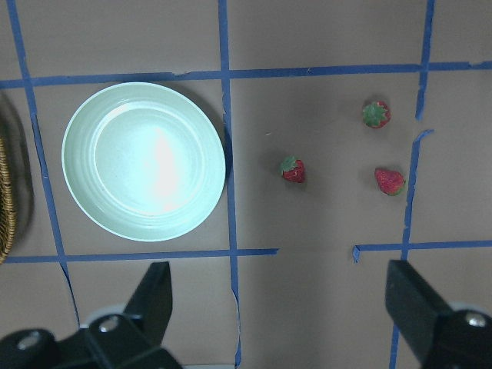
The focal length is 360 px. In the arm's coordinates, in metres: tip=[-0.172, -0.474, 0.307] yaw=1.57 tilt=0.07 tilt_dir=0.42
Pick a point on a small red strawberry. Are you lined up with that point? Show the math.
Small red strawberry: pixel (290, 167)
Spot straight below the gripper: (259, 149)
Error right in the picture ~ 0.039 m
Error up in the picture ~ -0.023 m
Picture right, in the arm's axes = (cos(yaw), sin(yaw)) = (cos(1.57), sin(1.57)) = (0.001, 1.000)
Picture up, in the arm's axes = (-sin(yaw), cos(yaw)) = (-1.000, 0.001)
Move = error right * picture right + error up * picture up = 0.039 * (0.001, 1.000) + (-0.023) * (-1.000, 0.001) = (0.023, 0.039) m
Target = tip + move = (-0.172, -0.474) + (0.023, 0.039) = (-0.149, -0.435) m
Distance to move = sqrt(0.023**2 + 0.039**2) = 0.045 m
Lined up (within 0.02 m)? 0.045 >= 0.02, so no
